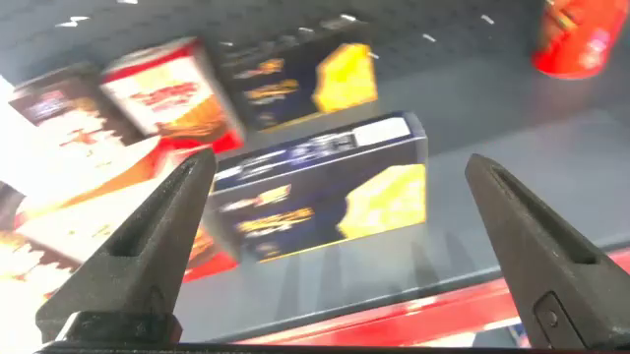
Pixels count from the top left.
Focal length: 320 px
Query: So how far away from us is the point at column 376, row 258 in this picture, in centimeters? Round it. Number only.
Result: 28
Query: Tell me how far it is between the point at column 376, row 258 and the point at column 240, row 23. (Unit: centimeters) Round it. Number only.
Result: 29
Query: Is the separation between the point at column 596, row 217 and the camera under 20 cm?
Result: no
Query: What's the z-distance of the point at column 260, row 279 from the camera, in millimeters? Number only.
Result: 294
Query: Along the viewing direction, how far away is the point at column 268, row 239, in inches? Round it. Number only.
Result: 11
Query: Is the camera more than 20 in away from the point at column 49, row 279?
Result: no
